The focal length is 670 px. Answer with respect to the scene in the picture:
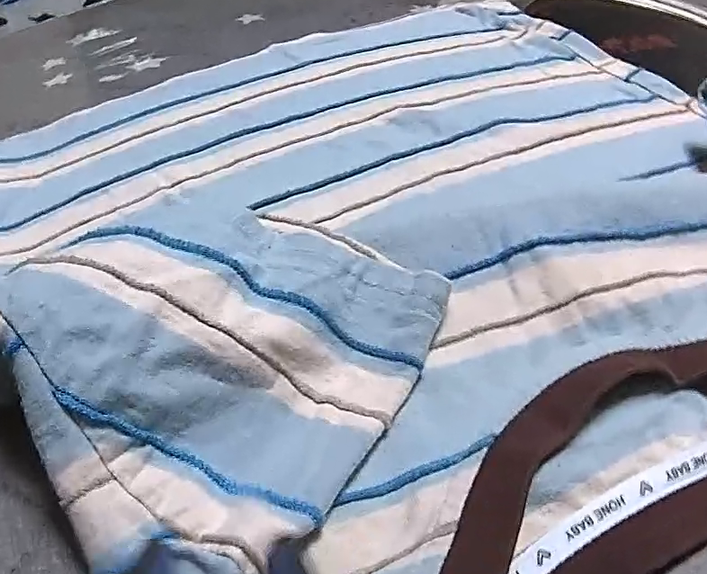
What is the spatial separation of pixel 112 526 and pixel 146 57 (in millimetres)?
397

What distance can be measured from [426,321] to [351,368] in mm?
33

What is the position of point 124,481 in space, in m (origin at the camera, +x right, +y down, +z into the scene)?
(-0.056, 0.048, 0.154)

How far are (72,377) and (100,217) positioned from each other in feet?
0.469

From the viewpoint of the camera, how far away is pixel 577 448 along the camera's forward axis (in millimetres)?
188

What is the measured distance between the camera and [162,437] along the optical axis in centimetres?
16.5

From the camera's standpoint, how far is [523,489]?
0.564 ft

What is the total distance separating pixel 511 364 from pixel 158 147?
21.3 centimetres

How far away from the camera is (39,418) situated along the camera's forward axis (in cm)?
15.8

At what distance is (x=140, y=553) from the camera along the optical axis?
0.141 meters

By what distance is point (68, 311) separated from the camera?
0.540 feet

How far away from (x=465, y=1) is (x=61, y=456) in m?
0.489

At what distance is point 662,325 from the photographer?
0.228m

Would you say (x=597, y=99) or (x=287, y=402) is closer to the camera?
(x=287, y=402)

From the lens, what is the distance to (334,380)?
0.189 meters

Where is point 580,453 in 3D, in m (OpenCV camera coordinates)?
(0.068, 0.046, 0.187)

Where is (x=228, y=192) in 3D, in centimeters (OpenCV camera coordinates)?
(-5.4, -4.3, 29.5)

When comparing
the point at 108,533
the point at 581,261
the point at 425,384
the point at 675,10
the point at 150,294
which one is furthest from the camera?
the point at 675,10

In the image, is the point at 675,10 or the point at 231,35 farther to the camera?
the point at 675,10

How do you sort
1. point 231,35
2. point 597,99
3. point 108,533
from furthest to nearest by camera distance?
point 231,35 > point 597,99 > point 108,533

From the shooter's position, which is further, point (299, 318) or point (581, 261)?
point (581, 261)

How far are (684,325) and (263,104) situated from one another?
0.243 m

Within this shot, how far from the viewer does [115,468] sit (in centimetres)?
15.7
